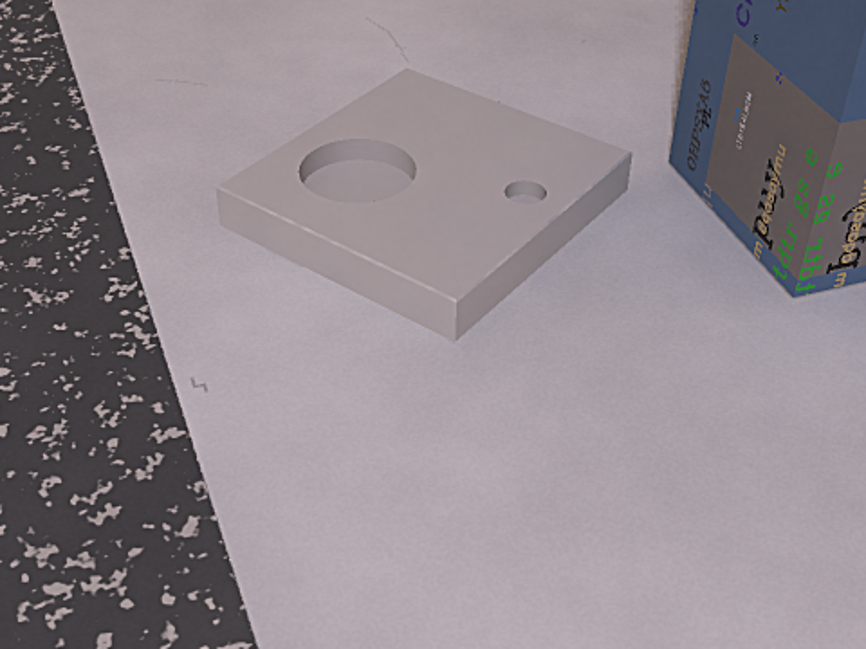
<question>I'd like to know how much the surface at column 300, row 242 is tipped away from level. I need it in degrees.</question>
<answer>90°</answer>
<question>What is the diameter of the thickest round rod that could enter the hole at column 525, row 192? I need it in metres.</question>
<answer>0.01 metres</answer>
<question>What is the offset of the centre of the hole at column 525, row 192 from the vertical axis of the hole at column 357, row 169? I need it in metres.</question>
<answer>0.04 metres</answer>
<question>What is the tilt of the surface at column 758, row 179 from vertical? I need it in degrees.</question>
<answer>0°</answer>
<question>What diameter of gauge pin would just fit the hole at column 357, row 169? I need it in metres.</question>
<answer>0.03 metres</answer>
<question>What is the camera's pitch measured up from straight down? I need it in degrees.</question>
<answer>50°</answer>
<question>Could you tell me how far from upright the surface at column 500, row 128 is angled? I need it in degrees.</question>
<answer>90°</answer>
